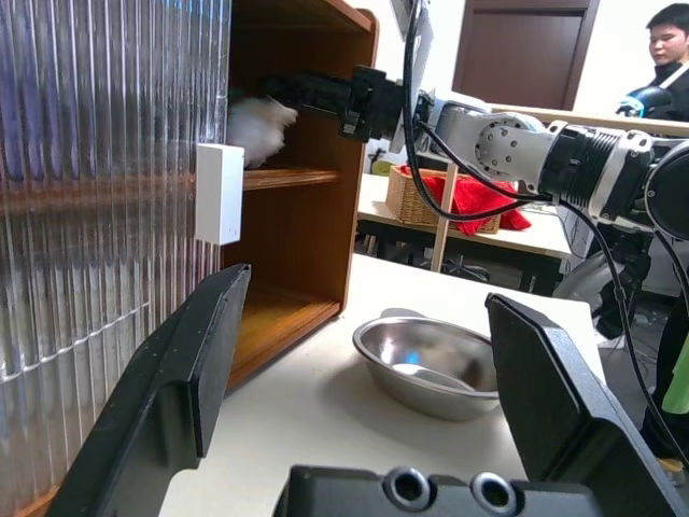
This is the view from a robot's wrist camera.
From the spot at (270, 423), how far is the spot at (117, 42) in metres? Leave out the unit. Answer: 0.265
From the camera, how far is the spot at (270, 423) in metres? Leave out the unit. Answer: 0.322
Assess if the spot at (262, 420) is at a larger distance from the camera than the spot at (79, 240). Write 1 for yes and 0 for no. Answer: 1
